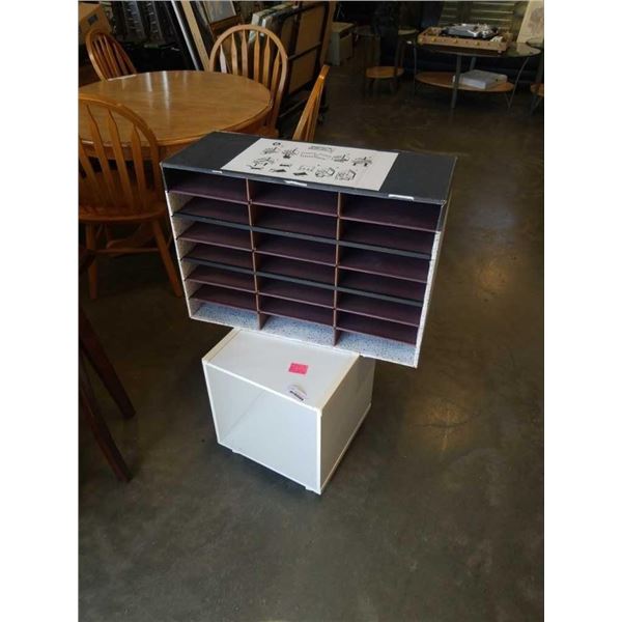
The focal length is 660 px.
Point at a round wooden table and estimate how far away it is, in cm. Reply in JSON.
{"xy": [188, 103], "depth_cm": 286.7}
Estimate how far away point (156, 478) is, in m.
2.18
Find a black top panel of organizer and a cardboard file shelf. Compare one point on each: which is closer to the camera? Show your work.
Black top panel of organizer: at (398, 179), depth ≈ 170.0 cm
Cardboard file shelf: at (310, 249), depth ≈ 187.4 cm
Depths: 170.0 < 187.4
Answer: black top panel of organizer
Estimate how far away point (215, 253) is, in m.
1.99
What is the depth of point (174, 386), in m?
2.52
